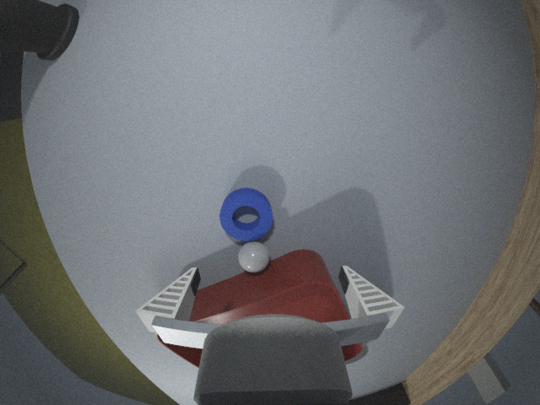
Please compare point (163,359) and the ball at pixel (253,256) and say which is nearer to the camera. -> the ball at pixel (253,256)
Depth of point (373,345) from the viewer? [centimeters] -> 44.3cm
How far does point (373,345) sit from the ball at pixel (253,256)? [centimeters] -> 47.9cm
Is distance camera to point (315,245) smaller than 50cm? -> yes
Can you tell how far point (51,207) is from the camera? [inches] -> 9.3in
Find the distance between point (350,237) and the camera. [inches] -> 11.4in
